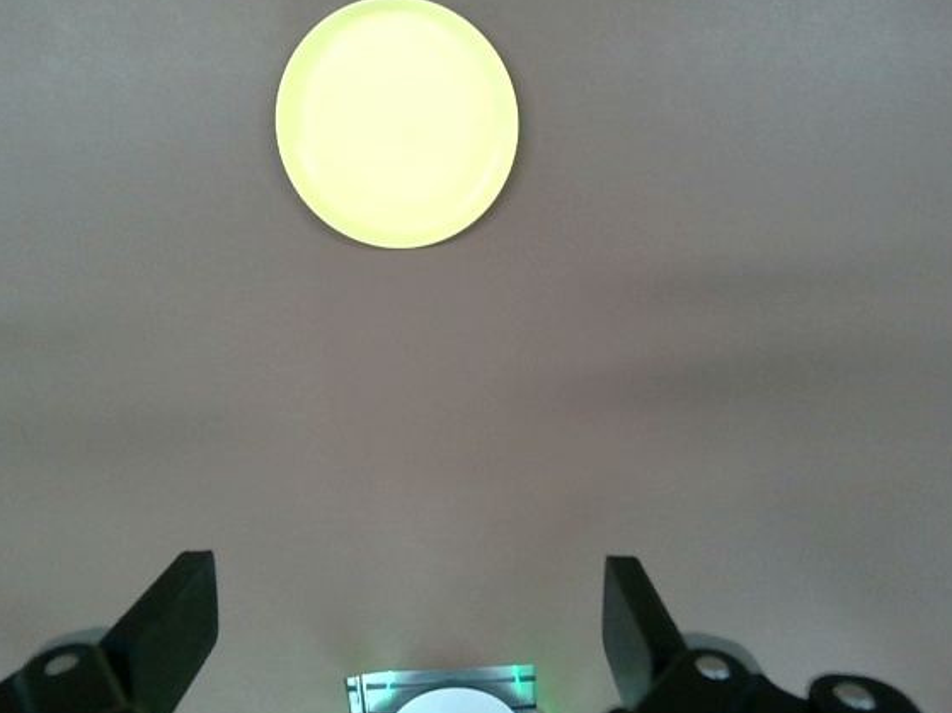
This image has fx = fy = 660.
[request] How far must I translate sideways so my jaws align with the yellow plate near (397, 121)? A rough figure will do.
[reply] My estimate is 3 cm left.
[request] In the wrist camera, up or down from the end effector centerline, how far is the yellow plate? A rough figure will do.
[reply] The yellow plate is 18 cm up.
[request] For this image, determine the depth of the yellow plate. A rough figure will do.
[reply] The camera is 51 cm from the yellow plate.
